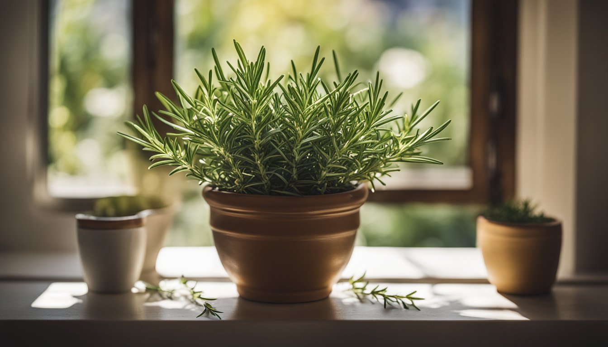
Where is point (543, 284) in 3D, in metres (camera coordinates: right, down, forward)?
(0.34, 0.16, 0.72)

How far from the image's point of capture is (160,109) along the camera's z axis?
3.29 ft

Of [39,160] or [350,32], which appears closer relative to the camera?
[39,160]

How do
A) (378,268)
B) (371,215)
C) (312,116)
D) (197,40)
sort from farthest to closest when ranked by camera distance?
1. (371,215)
2. (197,40)
3. (378,268)
4. (312,116)

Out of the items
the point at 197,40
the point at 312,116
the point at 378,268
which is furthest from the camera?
the point at 197,40

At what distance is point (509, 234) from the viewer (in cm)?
70

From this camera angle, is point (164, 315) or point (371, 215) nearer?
point (164, 315)

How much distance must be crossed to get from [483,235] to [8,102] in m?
0.87

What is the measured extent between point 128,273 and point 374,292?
35 cm

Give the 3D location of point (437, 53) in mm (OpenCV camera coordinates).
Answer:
(511, -462, 1910)

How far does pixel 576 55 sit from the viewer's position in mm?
867

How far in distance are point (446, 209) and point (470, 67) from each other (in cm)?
128

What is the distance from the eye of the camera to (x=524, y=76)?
96 centimetres

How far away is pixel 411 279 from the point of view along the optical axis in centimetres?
81

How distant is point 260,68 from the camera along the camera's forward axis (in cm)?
59

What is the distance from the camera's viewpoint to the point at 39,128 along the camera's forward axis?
0.96 metres

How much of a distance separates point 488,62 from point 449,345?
603mm

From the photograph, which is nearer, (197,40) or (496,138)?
(496,138)

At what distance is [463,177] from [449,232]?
2.86 feet

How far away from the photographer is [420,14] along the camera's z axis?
5.90 ft

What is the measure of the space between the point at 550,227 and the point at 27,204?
91 cm

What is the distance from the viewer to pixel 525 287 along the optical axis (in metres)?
0.71

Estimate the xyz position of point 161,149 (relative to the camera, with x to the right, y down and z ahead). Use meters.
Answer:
(-0.18, -0.03, 0.63)
